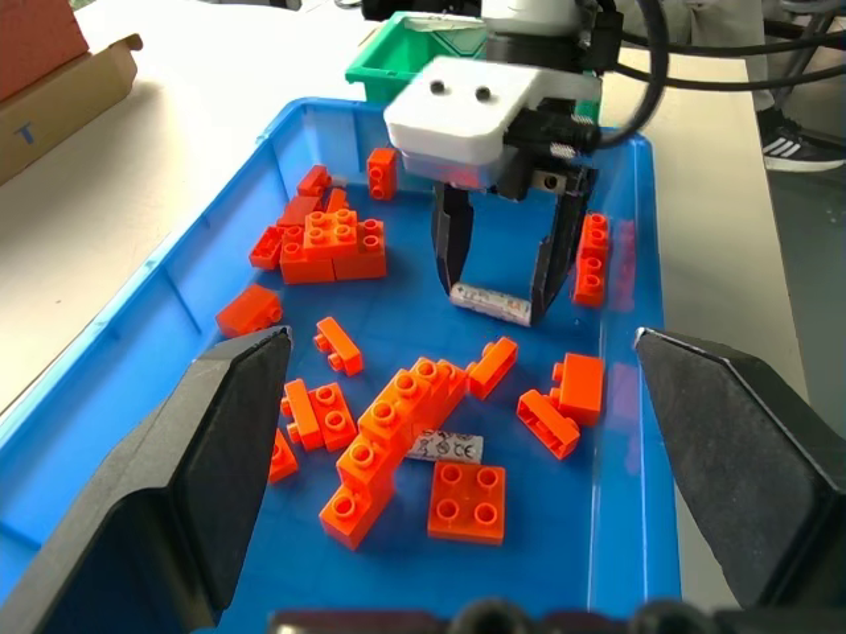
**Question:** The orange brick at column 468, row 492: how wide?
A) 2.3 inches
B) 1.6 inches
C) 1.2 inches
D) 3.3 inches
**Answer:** C) 1.2 inches

